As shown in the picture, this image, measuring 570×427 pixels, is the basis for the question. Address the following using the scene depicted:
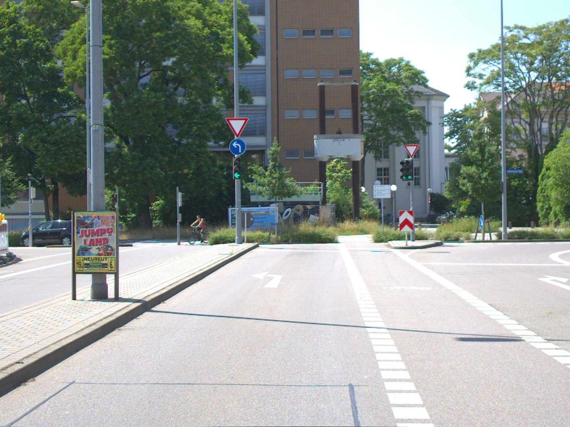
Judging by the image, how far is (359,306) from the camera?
18.8 meters

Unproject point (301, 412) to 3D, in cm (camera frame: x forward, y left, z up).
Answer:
(916, -13, -148)

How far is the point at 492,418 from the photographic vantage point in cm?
895

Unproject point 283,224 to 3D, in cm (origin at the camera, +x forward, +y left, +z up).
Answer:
(7229, 11, -65)

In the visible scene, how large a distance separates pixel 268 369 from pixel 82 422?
124 inches

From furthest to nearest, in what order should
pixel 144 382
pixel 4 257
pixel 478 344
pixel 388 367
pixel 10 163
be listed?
pixel 10 163, pixel 4 257, pixel 478 344, pixel 388 367, pixel 144 382

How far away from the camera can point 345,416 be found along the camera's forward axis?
8.96 m

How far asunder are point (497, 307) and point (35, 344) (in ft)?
29.2

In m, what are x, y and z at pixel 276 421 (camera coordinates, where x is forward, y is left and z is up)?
(8.73, 0.06, -1.48)

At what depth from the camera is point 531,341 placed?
565 inches

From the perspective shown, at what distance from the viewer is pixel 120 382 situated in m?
10.7

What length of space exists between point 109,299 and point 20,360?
6.55m

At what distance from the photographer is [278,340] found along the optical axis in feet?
45.6

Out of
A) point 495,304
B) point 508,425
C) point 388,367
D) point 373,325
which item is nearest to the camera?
point 508,425

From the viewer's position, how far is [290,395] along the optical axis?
9990mm

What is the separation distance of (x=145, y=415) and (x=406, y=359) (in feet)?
13.5

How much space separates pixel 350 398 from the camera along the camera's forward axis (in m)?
9.82

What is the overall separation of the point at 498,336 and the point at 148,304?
16.9 ft

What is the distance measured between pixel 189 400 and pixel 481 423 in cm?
231

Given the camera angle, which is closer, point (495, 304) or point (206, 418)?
point (206, 418)

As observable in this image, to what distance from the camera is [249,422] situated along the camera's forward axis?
343 inches

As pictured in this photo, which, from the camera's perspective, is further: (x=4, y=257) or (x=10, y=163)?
(x=10, y=163)

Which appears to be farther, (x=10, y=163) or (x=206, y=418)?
(x=10, y=163)
